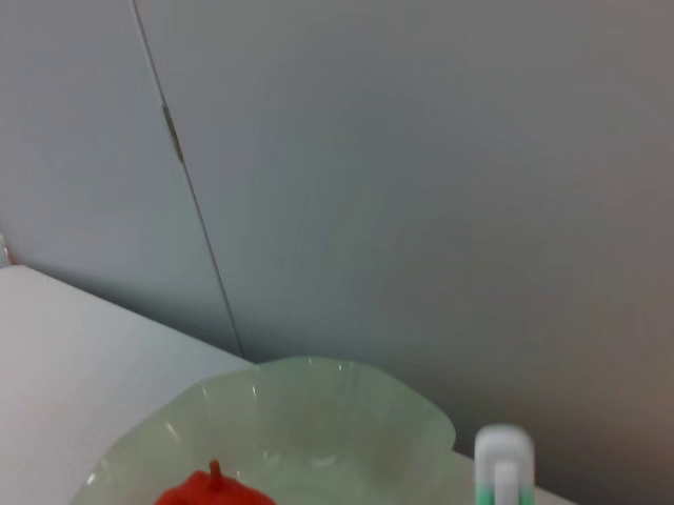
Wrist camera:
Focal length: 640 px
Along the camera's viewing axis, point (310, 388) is 16.7 inches out.
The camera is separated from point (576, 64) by 11.3 inches.
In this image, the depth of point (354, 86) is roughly 14.4 inches.
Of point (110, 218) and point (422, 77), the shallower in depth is point (422, 77).
